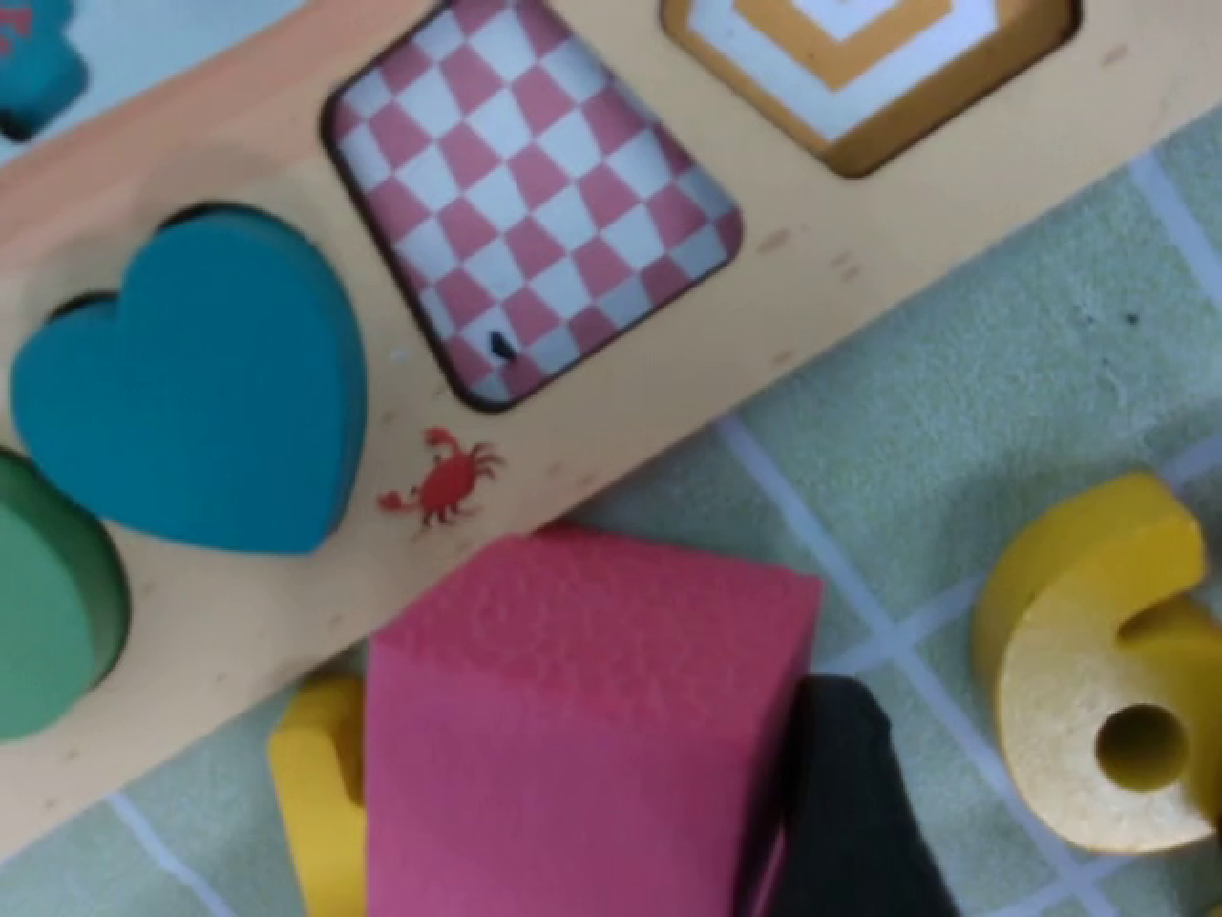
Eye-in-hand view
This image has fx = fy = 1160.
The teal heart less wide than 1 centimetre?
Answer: No
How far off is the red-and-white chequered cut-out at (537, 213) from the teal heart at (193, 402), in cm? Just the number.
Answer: 3.9
